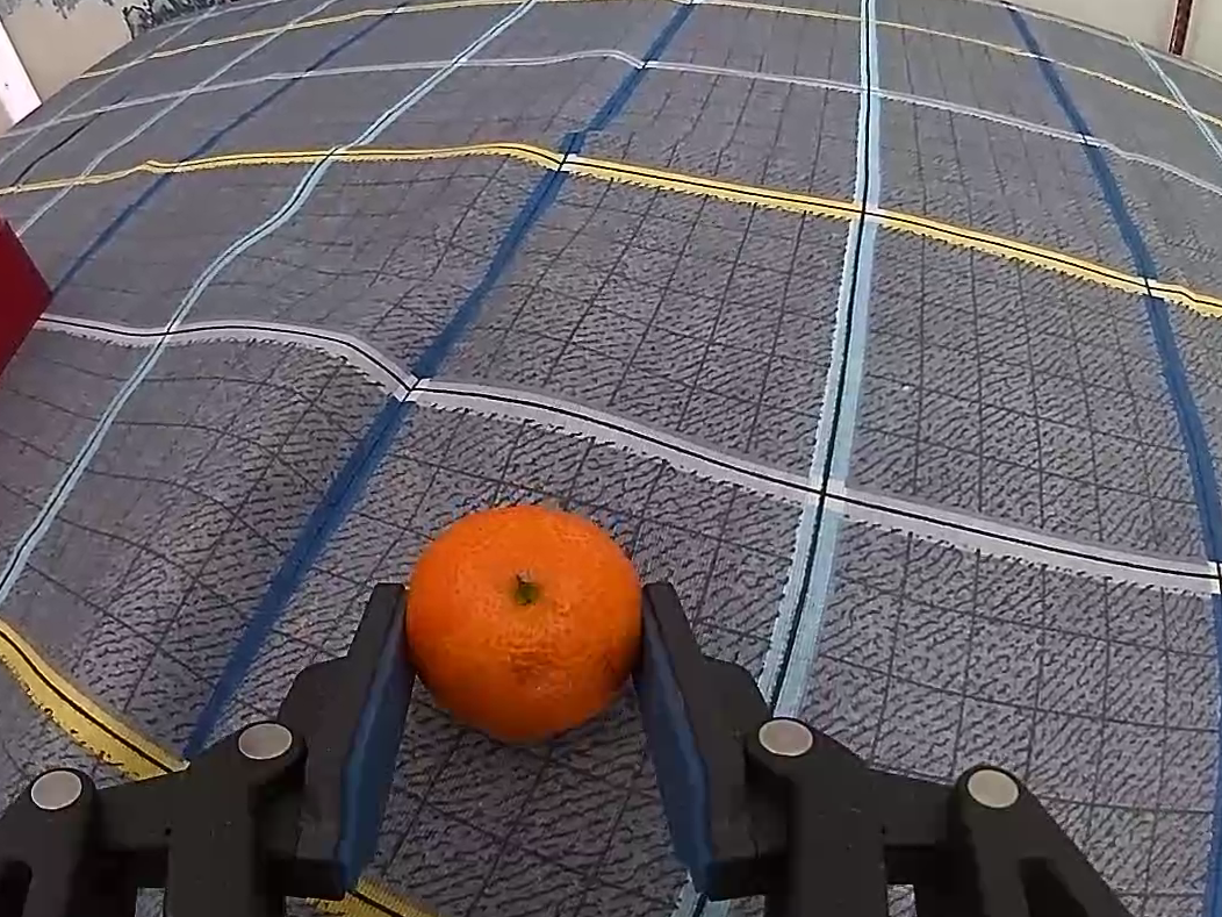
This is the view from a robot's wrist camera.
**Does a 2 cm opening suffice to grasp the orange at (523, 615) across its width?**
No.

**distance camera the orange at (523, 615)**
10.2 cm.

